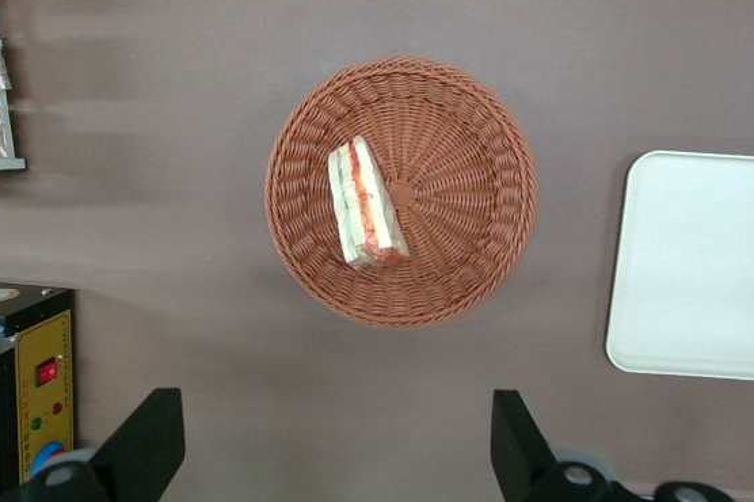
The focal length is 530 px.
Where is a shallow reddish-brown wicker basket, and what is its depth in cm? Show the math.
Location: (465, 189)
Endpoints: (305, 289), (496, 98)
Span in pixels = √((496 - 305)² + (289 - 98)²) = 270 px
Actual span ≈ 29.1 cm
Distance = focal length · actual span / span in pixels = 530 · 29.1 / 270 = 57.1 cm
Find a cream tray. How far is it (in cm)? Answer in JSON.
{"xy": [716, 263], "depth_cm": 61.5}
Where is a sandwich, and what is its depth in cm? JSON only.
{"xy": [366, 206], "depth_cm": 52.6}
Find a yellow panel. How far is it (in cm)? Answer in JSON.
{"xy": [49, 400], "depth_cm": 62.2}
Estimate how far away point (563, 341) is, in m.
0.639
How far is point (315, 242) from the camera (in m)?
0.618
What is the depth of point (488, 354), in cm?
64.5
